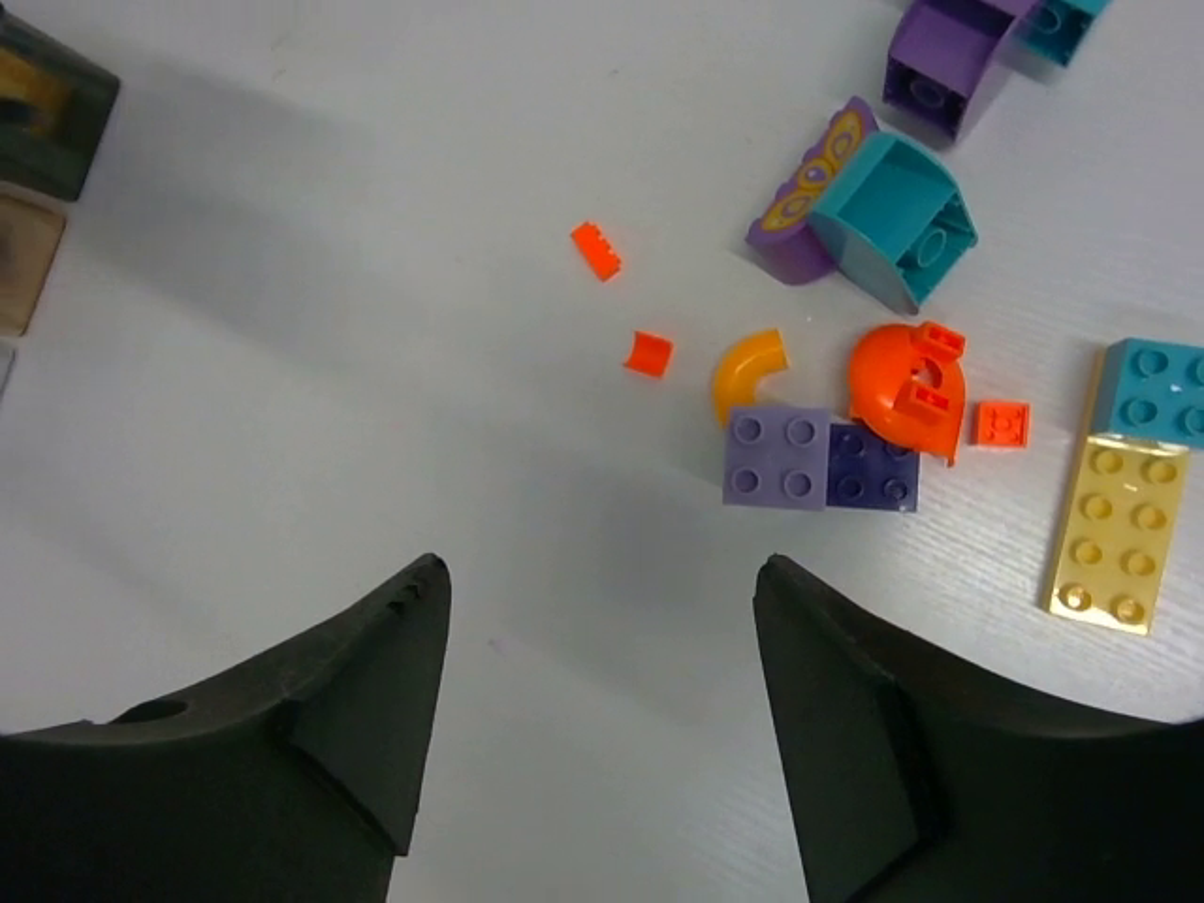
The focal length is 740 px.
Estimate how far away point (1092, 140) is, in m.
0.265
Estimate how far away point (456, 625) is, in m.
0.330
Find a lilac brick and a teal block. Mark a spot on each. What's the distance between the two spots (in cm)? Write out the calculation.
Lilac brick: pixel (776, 461), depth ≈ 22.8 cm
Teal block: pixel (892, 224), depth ≈ 23.3 cm
Offset in the image plane ≈ 8.4 cm
Depth offset = 23.3 − 22.8 = 0.5 cm
Total distance = √(offset in the image plane² + depth offset²) = √(8.4² + 0.5²) = 8.4 cm
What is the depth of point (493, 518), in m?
0.327
